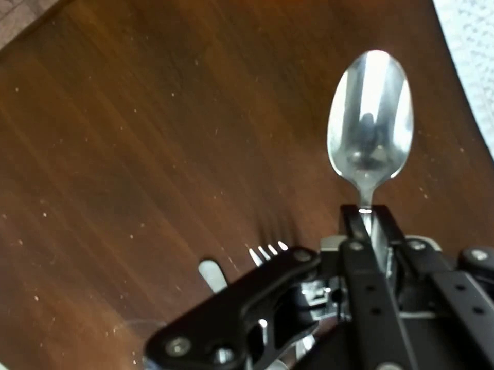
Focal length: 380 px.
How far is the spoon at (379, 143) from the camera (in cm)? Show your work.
True span ~ 3.6 cm
Edges: (327, 133), (410, 149)
Apparent span = sqrt((410 - 327)**2 + (149 - 133)**2) = 85 px
Depth = focal length * true span / apparent span = 380 * 3.6 / 85 = 16.1 cm
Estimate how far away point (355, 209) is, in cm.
16.0
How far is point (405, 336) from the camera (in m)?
0.079
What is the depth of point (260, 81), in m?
0.203
